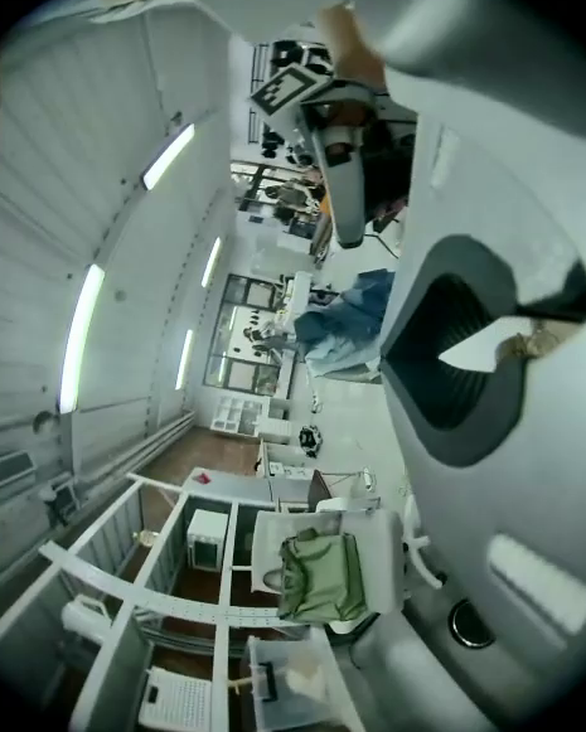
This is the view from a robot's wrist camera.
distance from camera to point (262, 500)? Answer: 4.8 feet.
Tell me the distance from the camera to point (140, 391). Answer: 8.5 feet.
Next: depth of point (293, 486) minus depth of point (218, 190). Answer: -4.3 feet.
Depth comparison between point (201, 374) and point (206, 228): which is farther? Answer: Point (201, 374).
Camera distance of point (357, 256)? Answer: 7.7 feet.
